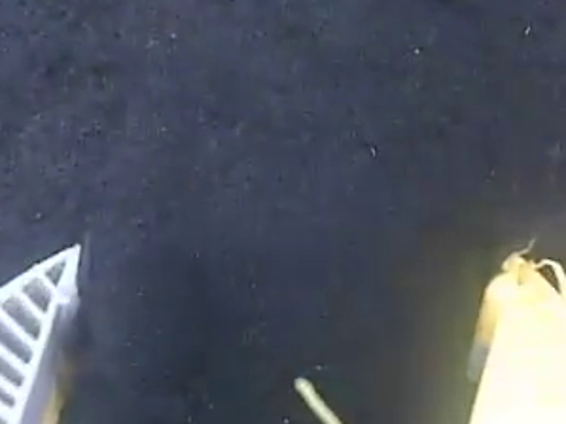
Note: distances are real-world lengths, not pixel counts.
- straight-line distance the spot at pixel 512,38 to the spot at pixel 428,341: 7.2 cm
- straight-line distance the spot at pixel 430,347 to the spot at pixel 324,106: 5.7 cm
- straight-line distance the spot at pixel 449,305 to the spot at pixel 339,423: 3.5 cm
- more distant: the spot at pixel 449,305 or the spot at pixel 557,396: The spot at pixel 449,305
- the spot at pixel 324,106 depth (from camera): 18.8 cm
